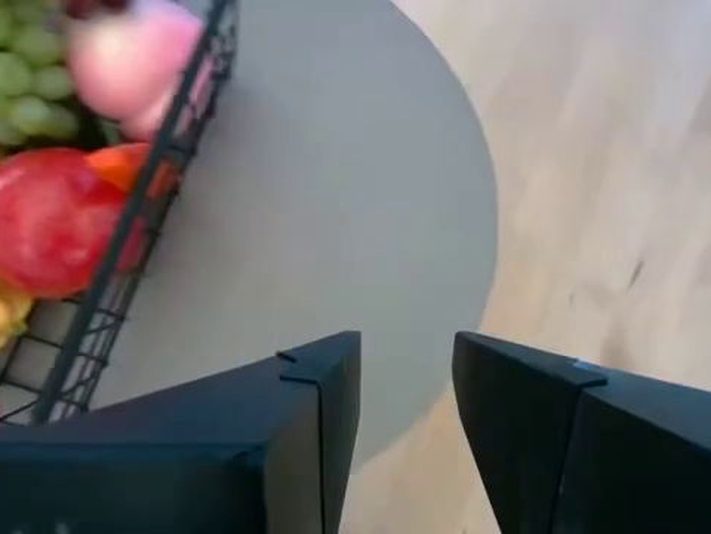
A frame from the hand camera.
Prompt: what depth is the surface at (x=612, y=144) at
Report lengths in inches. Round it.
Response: about 14 inches

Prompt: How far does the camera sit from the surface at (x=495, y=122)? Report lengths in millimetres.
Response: about 338 millimetres

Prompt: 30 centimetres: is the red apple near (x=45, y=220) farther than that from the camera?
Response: no

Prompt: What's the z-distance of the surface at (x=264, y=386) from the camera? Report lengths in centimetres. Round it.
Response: about 6 centimetres

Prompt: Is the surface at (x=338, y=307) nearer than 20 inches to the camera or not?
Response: yes

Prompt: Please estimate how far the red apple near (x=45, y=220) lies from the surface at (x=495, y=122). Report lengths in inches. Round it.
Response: about 11 inches

